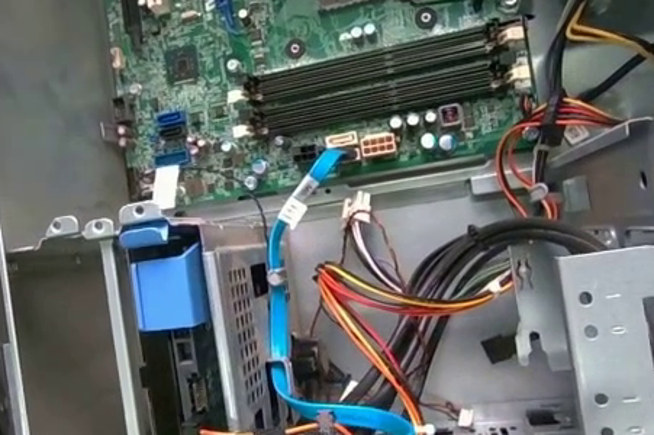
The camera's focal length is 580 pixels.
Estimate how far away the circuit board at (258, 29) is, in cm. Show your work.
Actual size ≈ 24.3 cm
Edge pixels: (112, 46), (519, 0)
Apparent size = √((519 - 112)² + (46 - 0)²) = 410 px
Depth = focal length × actual size / apparent size = 580 × 24.3 / 410 = 34.4 cm
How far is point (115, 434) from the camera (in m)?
0.313
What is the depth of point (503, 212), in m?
0.322
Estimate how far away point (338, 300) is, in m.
0.287
